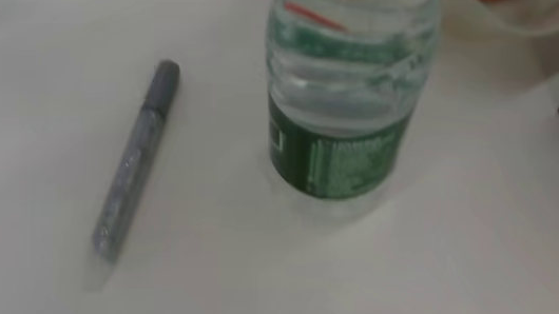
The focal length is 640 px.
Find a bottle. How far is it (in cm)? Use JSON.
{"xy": [349, 60], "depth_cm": 21.2}
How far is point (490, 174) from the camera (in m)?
0.317
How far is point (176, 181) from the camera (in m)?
0.328
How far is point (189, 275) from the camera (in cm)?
30.8
